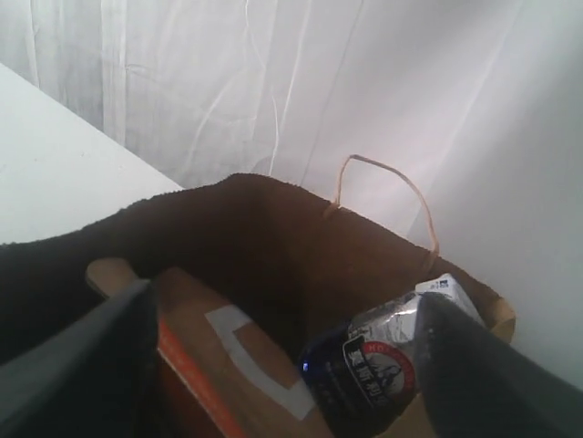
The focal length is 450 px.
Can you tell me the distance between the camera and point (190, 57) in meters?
0.626

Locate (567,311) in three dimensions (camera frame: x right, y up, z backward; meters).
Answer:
(0.280, -0.114, -0.458)

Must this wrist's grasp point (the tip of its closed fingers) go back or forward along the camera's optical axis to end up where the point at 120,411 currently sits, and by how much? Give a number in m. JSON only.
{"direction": "back", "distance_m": 0.023}

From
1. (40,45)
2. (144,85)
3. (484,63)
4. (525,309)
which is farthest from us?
(40,45)

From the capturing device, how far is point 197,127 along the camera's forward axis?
26.47 inches

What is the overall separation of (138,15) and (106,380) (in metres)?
0.666

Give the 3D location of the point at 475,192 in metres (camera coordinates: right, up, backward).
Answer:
(0.190, 0.007, -0.467)

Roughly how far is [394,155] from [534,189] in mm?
141

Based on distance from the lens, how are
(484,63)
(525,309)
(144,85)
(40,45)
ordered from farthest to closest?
(40,45)
(144,85)
(525,309)
(484,63)

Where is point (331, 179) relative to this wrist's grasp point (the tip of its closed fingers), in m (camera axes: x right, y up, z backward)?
(0.051, 0.057, -0.446)

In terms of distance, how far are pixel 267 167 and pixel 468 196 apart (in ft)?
0.880

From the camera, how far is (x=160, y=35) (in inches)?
25.32

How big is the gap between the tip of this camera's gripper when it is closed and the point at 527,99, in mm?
377

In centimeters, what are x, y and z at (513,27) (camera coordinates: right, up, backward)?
(19.2, 14.8, -39.2)

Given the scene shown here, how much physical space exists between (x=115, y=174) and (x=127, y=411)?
562 mm

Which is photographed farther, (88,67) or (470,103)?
(88,67)

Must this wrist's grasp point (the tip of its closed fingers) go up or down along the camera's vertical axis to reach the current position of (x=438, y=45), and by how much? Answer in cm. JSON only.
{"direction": "up", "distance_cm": 17.9}

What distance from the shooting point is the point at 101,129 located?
2.623ft

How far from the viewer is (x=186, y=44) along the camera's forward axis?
621mm

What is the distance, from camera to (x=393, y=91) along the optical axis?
47.7cm

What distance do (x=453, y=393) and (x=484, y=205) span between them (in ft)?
1.335

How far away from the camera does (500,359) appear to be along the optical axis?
0.281 ft

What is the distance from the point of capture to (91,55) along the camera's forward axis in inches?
29.70

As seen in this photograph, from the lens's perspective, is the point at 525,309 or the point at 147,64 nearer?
the point at 525,309

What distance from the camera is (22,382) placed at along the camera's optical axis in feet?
0.228

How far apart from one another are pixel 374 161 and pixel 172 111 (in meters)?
0.339

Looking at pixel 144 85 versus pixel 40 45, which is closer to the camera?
pixel 144 85
